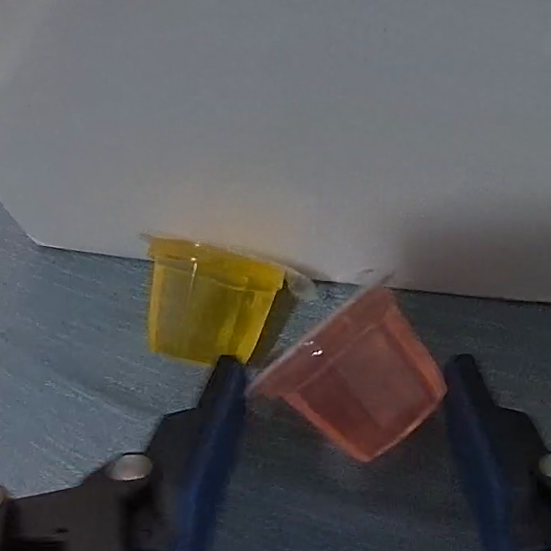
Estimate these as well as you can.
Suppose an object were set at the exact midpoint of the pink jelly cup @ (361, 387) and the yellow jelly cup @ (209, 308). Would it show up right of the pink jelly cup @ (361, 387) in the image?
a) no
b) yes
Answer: a
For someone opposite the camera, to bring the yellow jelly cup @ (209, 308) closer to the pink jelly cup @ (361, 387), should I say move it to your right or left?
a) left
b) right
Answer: a
